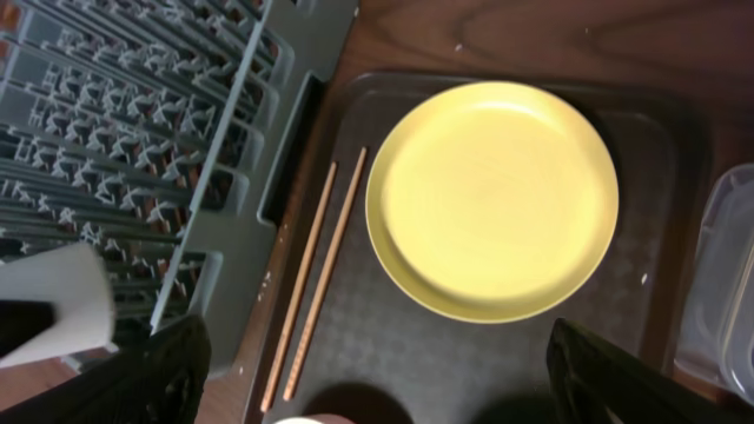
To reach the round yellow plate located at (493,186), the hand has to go right.
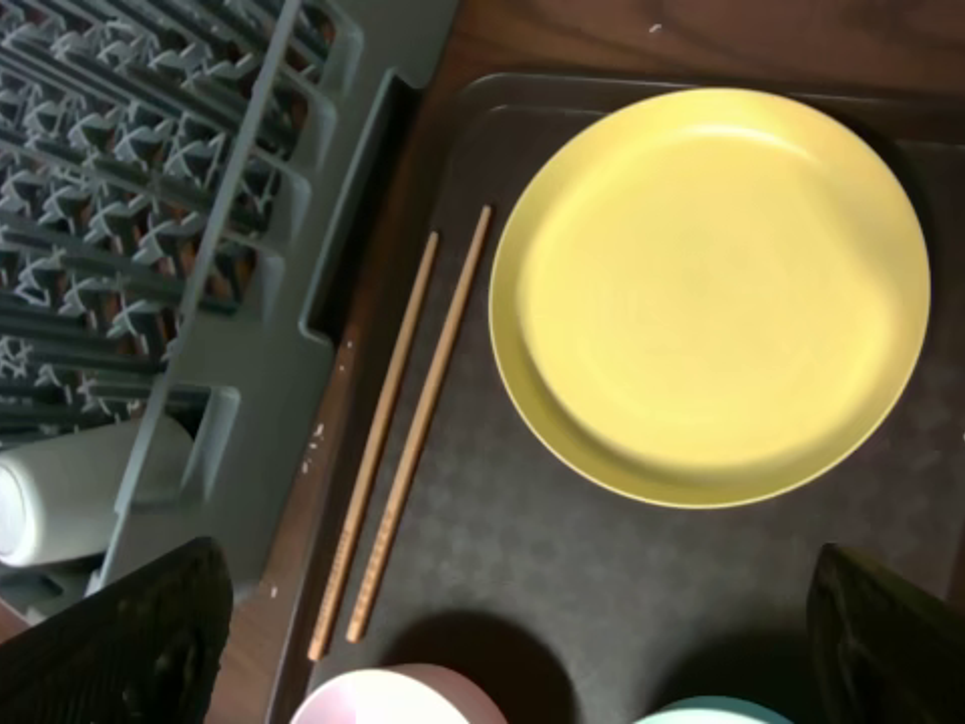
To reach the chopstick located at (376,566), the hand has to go left.
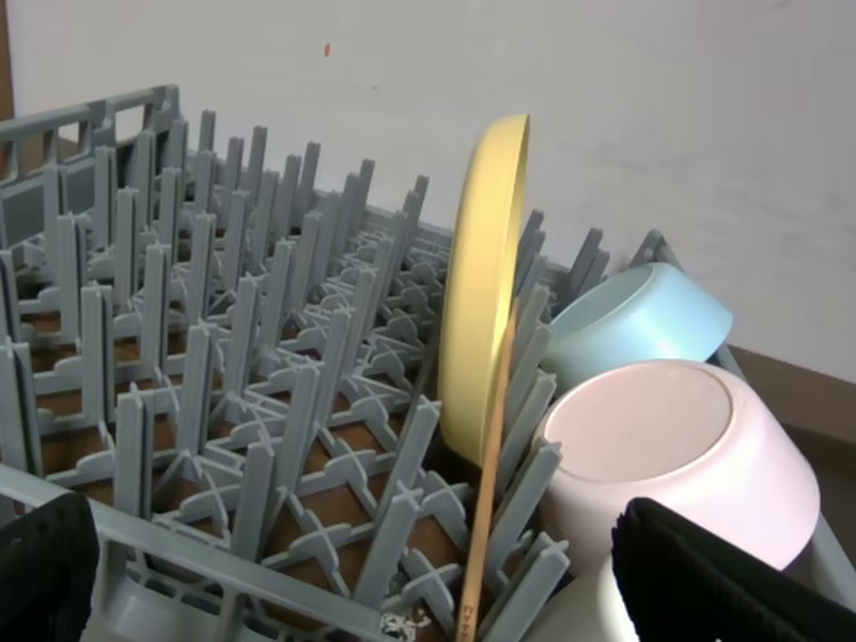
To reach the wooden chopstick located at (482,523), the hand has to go right.
